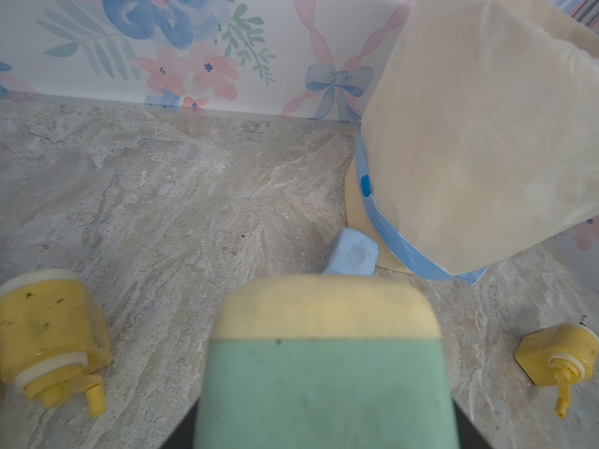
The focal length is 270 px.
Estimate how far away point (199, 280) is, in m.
0.310
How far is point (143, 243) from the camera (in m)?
0.312
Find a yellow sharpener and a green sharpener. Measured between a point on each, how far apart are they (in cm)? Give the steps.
Yellow sharpener: pixel (49, 332), depth: about 18.1 cm
Green sharpener: pixel (321, 383), depth: about 5.3 cm
Difference across the image: about 18.9 cm
Depth difference = 18.1 - 5.3 = 12.8 cm
Total distance = sqrt(difference across the image^2 + depth difference^2) = sqrt(18.9^2 + 12.8^2) = 22.8 cm
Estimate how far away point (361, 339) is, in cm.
5.7
